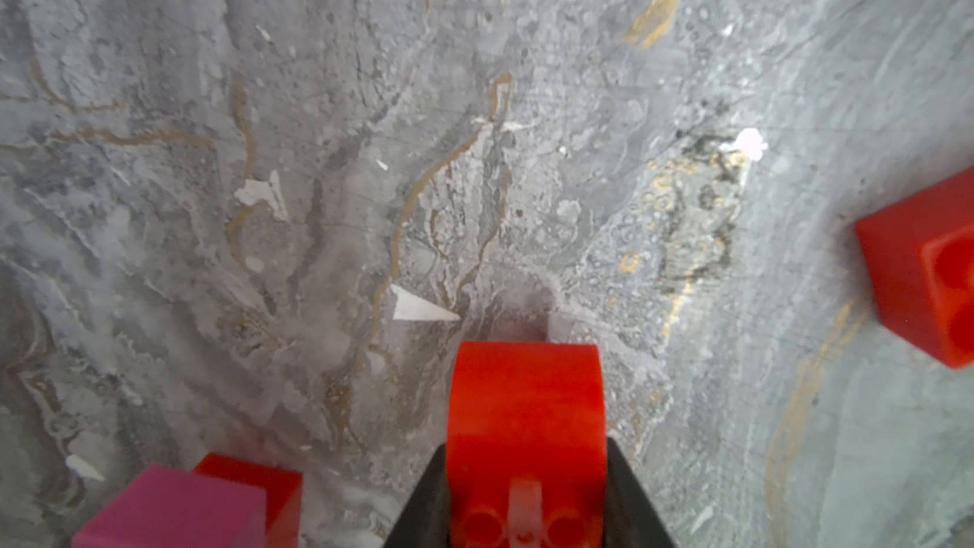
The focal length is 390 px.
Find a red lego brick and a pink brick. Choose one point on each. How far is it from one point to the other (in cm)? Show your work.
Red lego brick: pixel (525, 453), depth ≈ 7.8 cm
Pink brick: pixel (182, 524), depth ≈ 9.4 cm
Offset across the image ≈ 8.6 cm
Depth offset = 9.4 − 7.8 = 1.6 cm
Straight-line distance = √(offset across the image² + depth offset²) = √(8.6² + 1.6²) = 8.7 cm
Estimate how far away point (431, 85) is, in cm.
9.2
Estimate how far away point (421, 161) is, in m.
0.097
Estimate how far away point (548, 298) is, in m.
0.106
